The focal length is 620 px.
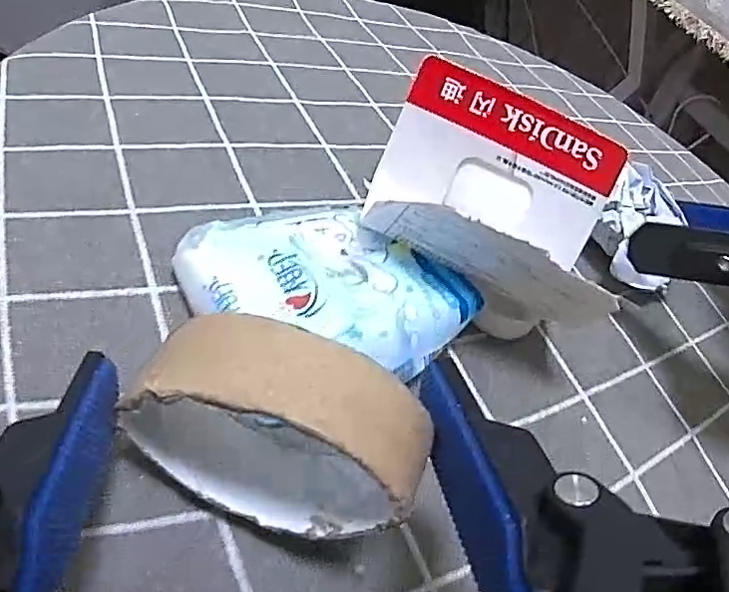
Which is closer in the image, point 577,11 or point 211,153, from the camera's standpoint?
point 211,153

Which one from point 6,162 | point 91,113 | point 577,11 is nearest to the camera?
point 6,162

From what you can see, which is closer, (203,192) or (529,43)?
(203,192)

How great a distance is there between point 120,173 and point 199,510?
0.372 ft

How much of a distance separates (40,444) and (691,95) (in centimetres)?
129.1

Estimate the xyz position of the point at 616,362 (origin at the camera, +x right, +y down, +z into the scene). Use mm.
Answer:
(92, 26, 210)

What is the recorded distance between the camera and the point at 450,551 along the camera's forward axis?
0.14 meters

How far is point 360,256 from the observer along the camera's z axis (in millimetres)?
164

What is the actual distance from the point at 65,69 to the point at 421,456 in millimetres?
203

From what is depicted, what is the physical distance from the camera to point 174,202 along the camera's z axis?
184mm

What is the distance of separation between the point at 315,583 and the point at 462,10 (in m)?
1.81

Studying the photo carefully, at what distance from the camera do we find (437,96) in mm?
187

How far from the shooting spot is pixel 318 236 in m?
0.16

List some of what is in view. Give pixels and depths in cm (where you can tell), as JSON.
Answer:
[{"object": "white card package", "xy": [503, 188], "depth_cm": 19.5}, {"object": "blue wipes pack", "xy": [323, 288], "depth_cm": 15.1}, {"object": "cardboard tape roll", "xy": [273, 428]}]

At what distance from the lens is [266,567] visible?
121mm

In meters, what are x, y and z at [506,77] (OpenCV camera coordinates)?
(0.093, -0.134, 0.363)

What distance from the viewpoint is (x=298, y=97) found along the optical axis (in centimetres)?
25.5

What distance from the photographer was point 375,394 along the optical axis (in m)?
0.11
